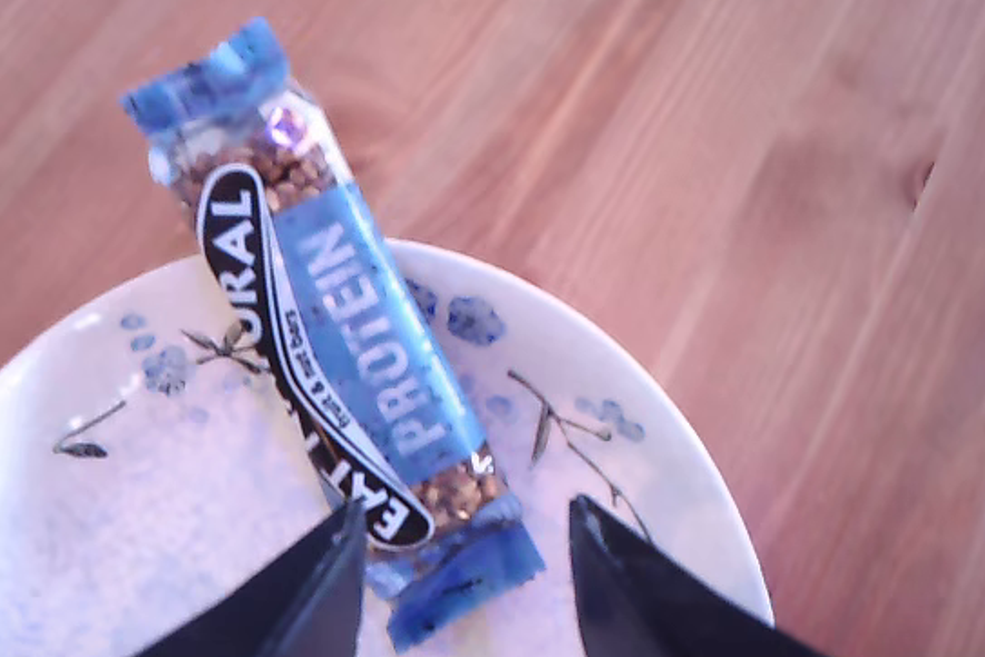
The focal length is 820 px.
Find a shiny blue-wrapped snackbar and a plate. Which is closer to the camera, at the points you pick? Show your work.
Shiny blue-wrapped snackbar: pixel (243, 149), depth ≈ 17.6 cm
Plate: pixel (120, 480), depth ≈ 20.4 cm
Compare the depths: 17.6 < 20.4
Answer: shiny blue-wrapped snackbar
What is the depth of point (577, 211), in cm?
24.5
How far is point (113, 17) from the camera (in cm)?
26.2
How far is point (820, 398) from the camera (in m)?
0.229
